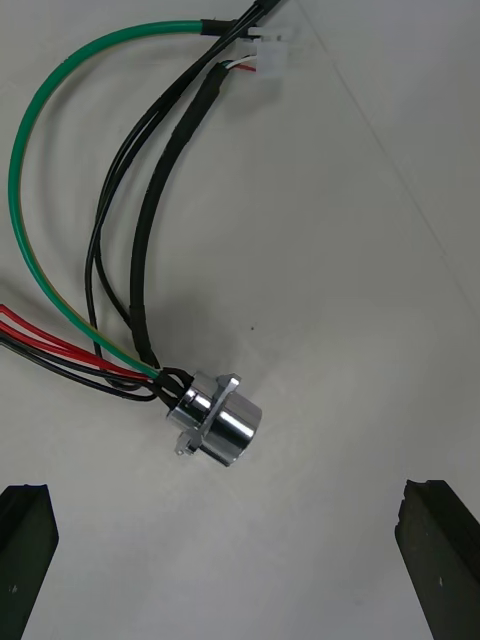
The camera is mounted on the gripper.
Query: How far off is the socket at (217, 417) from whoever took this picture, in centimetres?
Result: 13.0 cm
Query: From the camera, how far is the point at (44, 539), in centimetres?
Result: 9.7 cm
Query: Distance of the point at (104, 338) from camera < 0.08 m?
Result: No
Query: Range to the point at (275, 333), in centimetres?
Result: 16.5 cm
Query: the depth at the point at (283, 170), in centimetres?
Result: 14.1 cm
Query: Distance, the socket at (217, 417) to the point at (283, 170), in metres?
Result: 0.090 m
